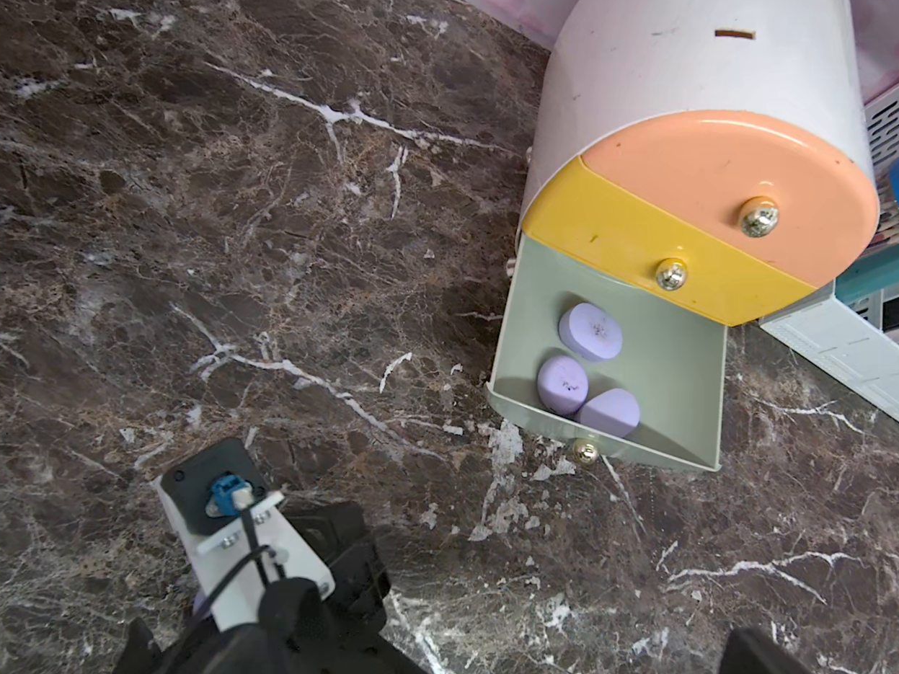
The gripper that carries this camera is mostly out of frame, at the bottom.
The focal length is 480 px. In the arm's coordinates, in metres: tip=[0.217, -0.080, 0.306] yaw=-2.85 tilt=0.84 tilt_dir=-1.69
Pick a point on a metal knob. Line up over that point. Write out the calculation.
Metal knob: at (761, 210)
Spot straight below the gripper: (329, 562)
Error right in the picture ≈ 0.207 m
Error up in the picture ≈ 0.194 m
Picture right, in the arm's axes = (cos(yaw), sin(yaw)) = (cos(-2.85), sin(-2.85)) = (-0.958, -0.287)
Picture up, in the arm's axes = (-sin(yaw), cos(yaw)) = (0.287, -0.958)
Move = error right × picture right + error up × picture up = 0.207 × (-0.958, -0.287) + 0.194 × (0.287, -0.958) = (-0.143, -0.245) m
Target = tip + move = (0.217, -0.080) + (-0.143, -0.245) = (0.074, -0.325) m
Length of the move = √((-0.143)² + (-0.245)²) = 0.284 m
Lined up before the move (within 0.02 m)? 0.284 ≥ 0.02, so no
